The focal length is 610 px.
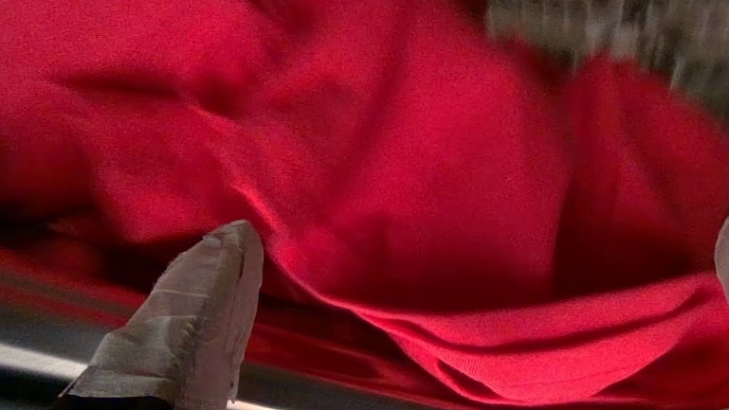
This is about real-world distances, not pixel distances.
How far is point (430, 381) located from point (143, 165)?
107 mm

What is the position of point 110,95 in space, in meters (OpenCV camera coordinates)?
(-0.075, -0.032, 0.196)

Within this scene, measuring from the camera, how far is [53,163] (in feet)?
0.639

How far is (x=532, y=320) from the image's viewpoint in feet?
0.524

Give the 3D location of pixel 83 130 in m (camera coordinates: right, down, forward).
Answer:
(-0.081, -0.021, 0.191)

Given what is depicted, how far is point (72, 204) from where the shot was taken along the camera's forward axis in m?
0.199

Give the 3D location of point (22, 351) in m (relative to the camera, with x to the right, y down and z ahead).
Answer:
(-0.081, 0.035, 0.153)

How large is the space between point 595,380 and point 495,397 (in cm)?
2.9

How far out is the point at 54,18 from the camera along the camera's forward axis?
18.6 cm

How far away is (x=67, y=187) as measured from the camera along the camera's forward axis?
19.7cm

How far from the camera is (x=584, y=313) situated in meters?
0.159

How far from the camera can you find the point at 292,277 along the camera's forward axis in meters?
0.186

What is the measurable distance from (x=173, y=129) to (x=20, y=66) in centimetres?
4.3

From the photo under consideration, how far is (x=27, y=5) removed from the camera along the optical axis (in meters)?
0.183

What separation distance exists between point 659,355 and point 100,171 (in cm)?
17.2

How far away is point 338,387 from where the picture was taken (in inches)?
6.74
